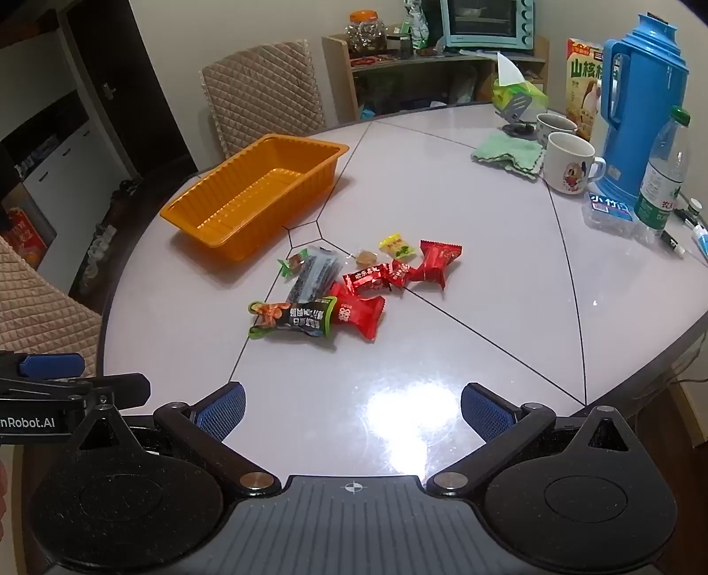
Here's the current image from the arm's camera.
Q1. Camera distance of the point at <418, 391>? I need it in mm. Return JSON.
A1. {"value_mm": 308}

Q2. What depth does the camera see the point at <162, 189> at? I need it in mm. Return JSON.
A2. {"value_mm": 2320}

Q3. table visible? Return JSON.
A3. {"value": true}

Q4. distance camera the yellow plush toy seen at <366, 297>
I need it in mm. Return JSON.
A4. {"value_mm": null}

